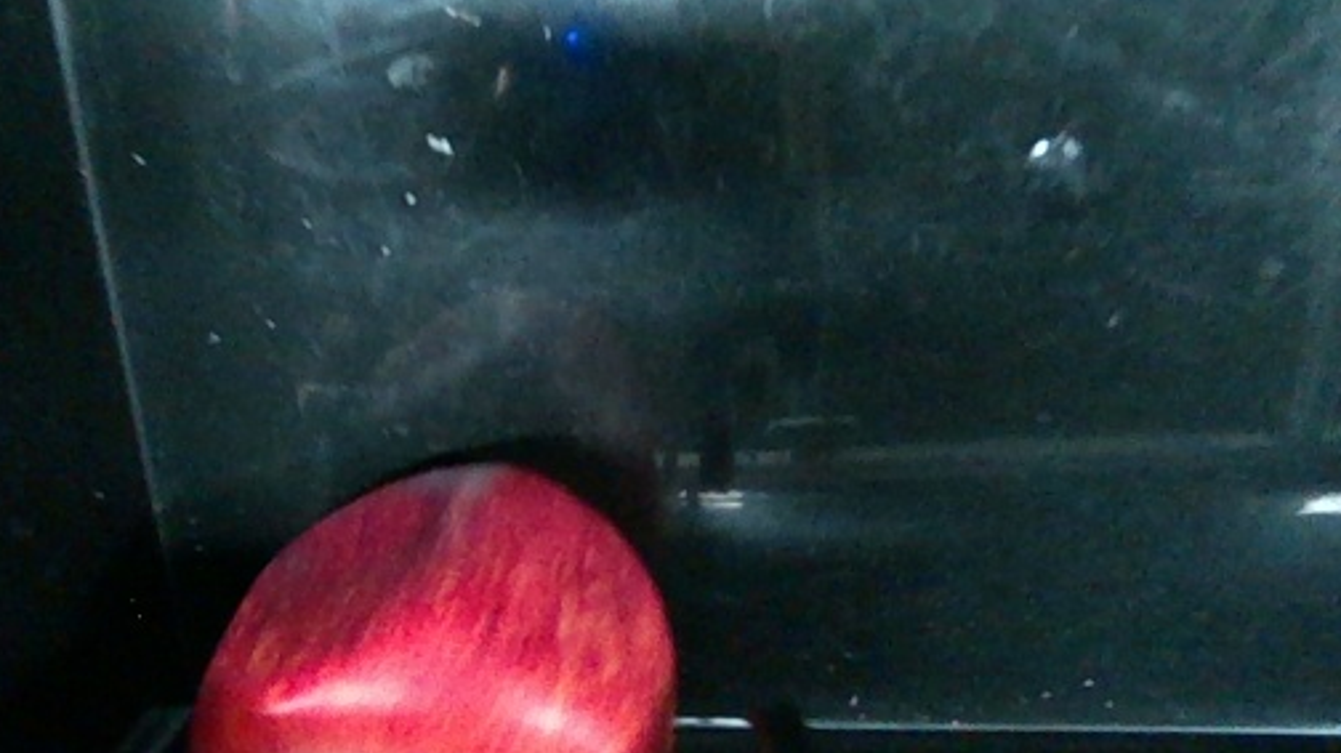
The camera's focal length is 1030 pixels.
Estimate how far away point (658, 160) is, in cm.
15.4
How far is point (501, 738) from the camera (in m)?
0.127
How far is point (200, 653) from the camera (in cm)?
19.5
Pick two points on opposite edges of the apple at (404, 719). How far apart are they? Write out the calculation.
Actual size ≈ 6.5 cm
Edge pixels: (192, 719), (671, 719)
Size in the image = 671 - 192 = 479 px
